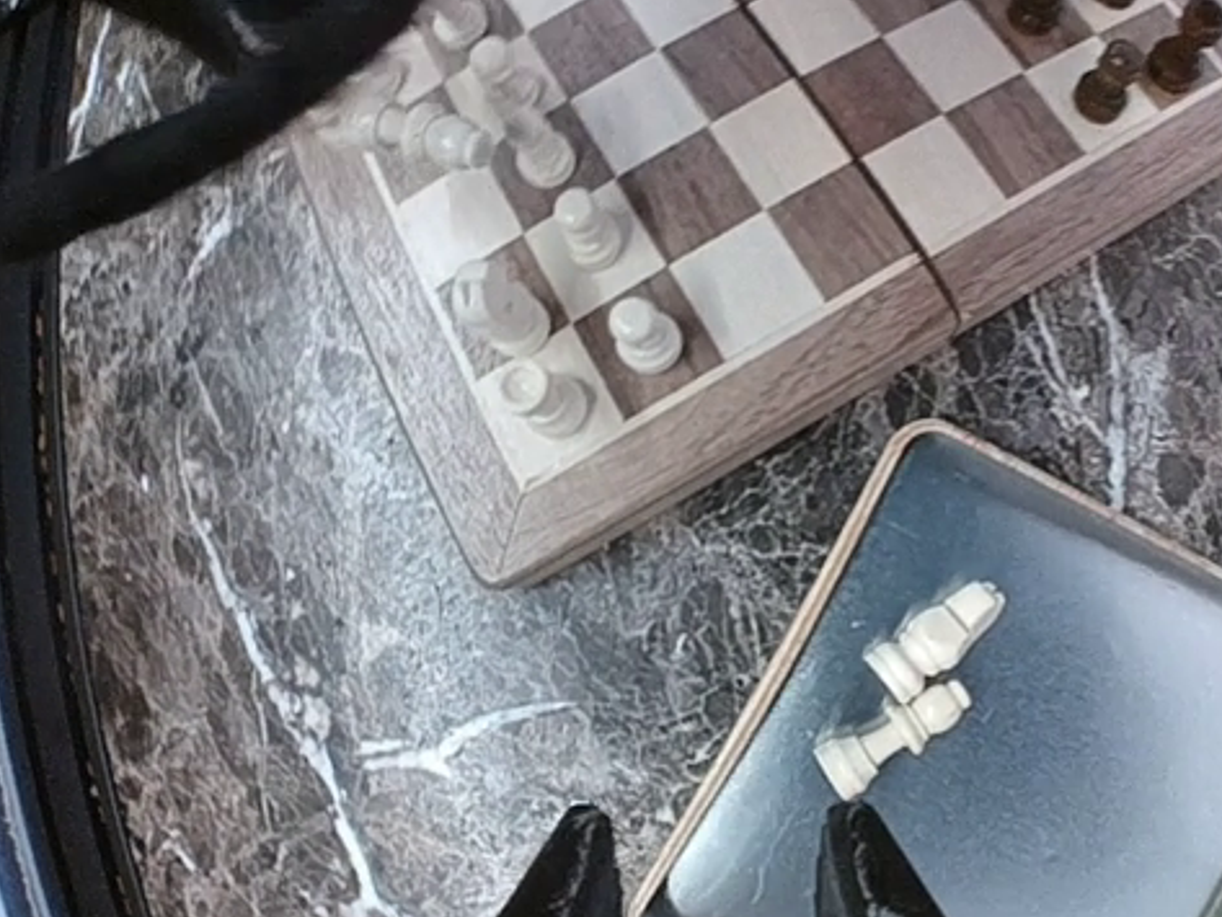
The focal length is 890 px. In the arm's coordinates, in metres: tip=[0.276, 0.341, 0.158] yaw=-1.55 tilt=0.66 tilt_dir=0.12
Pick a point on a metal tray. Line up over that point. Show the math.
Metal tray: at (1109, 820)
Going straight down, the gripper lands at: (759, 700)
Offset right in the picture ≈ 0.100 m
Offset up in the picture ≈ -0.043 m
Picture right, in the arm's axes = (cos(yaw), sin(yaw)) = (cos(-1.55), sin(-1.55)) = (0.021, -1.000)
Picture up, in the arm's axes = (-sin(yaw), cos(yaw)) = (1.000, 0.021)
Move = offset right · picture right + offset up · picture up = 0.100 · (0.021, -1.000) + (-0.043) · (1.000, 0.021) = (-0.041, -0.101) m
Goal = tip + move = (0.276, 0.341) + (-0.041, -0.101) = (0.235, 0.240) m
Length of the move = √((-0.041)² + (-0.101)²) = 0.109 m
Lined up before moving (within 0.02 m)? 0.109 ≥ 0.02, so no
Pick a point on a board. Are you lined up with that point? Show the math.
Board: at (838, 161)
Going straight down, the gripper lands at: (759, 700)
Offset right in the picture ≈ 0.024 m
Offset up in the picture ≈ 0.143 m
Picture right, in the arm's axes = (cos(yaw), sin(yaw)) = (cos(-1.55), sin(-1.55)) = (0.021, -1.000)
Picture up, in the arm's axes = (-sin(yaw), cos(yaw)) = (1.000, 0.021)
Move = offset right · picture right + offset up · picture up = 0.024 · (0.021, -1.000) + 0.143 · (1.000, 0.021) = (0.144, -0.021) m
Goal = tip + move = (0.276, 0.341) + (0.144, -0.021) = (0.420, 0.320) m
Length of the move = √(0.144² + (-0.021)²) = 0.146 m
Lined up (within 0.02 m)? 0.146 ≥ 0.02, so no
